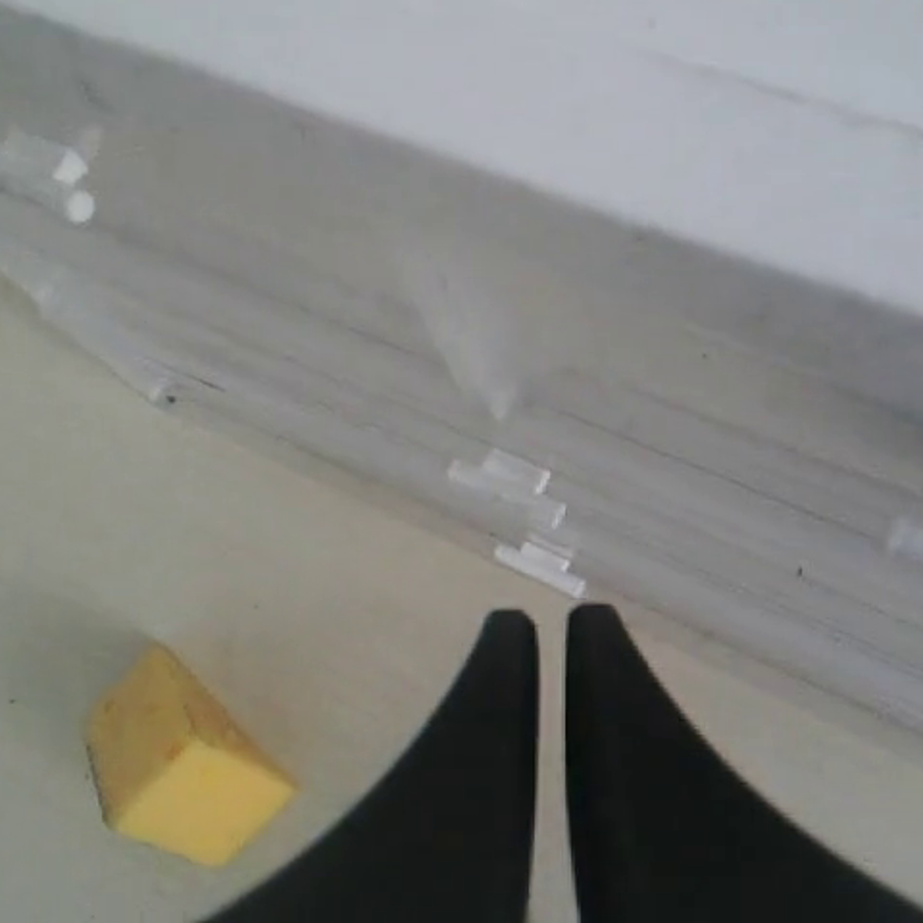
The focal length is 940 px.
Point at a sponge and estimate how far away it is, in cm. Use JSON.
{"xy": [183, 752], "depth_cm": 26.7}
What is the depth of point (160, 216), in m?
0.174
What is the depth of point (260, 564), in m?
0.337
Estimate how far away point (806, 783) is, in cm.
28.7
